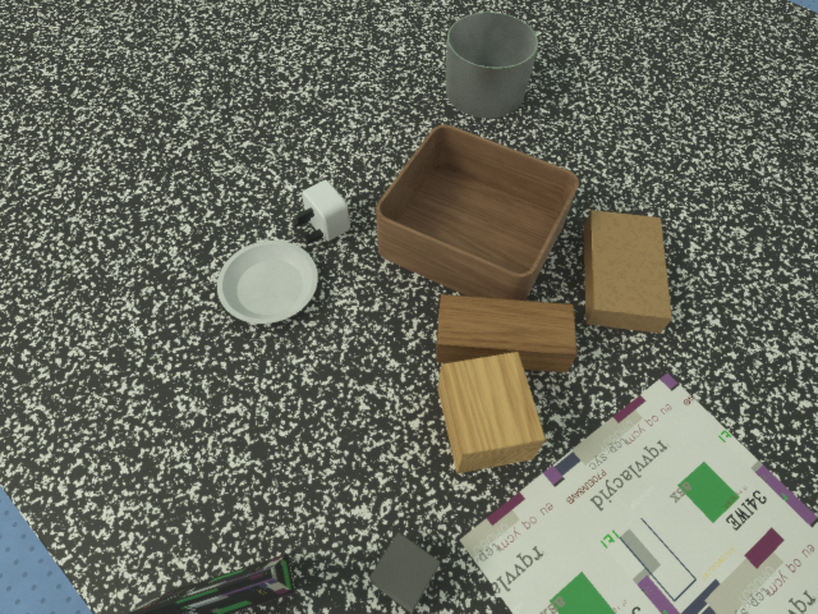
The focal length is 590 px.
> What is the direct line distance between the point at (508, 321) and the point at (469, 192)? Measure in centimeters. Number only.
16.1
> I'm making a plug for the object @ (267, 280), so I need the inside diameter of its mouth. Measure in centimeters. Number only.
7.4
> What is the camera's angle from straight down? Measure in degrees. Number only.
31
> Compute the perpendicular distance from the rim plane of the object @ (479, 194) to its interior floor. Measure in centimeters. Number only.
5.1
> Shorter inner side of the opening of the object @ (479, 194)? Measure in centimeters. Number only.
11.7
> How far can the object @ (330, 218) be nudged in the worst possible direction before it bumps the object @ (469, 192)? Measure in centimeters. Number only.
2.9
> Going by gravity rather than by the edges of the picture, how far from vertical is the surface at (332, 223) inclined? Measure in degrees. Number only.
1
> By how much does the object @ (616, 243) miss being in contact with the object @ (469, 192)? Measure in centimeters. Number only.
1.8
